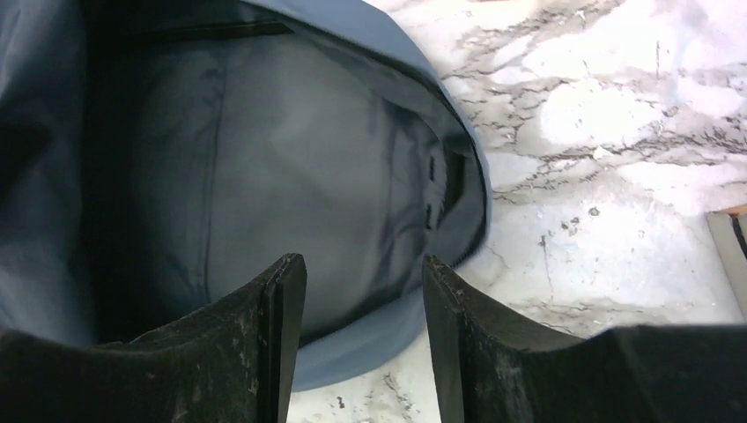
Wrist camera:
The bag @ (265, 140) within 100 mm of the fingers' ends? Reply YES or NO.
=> NO
